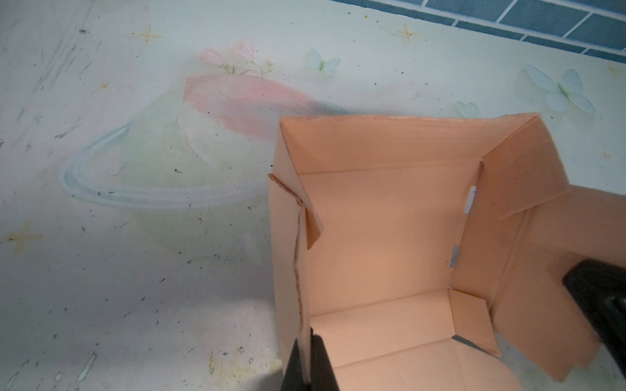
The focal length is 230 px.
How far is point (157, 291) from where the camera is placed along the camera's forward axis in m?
0.17

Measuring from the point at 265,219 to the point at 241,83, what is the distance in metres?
0.15

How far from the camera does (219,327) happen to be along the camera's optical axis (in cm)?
16.8

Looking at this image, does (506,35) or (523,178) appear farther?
(506,35)

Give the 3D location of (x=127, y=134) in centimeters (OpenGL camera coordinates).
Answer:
(-17.6, 5.4, -21.5)

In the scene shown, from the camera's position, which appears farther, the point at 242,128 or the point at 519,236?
the point at 242,128

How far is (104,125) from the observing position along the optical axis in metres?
0.21

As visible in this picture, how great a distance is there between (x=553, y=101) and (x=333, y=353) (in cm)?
45.7

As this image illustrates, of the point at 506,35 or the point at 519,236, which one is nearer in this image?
the point at 519,236

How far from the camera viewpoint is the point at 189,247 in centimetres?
18.7

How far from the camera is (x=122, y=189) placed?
195 mm

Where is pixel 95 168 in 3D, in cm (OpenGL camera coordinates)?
(-19.4, 2.3, -19.8)

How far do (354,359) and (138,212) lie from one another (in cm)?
20.9

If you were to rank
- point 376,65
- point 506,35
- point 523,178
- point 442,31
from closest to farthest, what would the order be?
1. point 523,178
2. point 376,65
3. point 442,31
4. point 506,35

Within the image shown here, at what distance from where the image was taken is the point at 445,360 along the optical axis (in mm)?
169

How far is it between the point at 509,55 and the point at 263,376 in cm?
52.0

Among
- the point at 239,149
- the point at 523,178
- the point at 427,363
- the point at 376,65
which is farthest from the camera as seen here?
the point at 376,65

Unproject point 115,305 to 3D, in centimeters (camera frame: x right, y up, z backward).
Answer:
(-15.1, -7.8, -16.2)

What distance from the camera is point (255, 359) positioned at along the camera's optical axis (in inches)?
6.47

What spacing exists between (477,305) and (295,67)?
11.44 inches

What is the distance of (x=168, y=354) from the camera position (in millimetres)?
156

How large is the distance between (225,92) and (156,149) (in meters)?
0.09

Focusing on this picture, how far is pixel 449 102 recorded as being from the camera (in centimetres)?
31.5
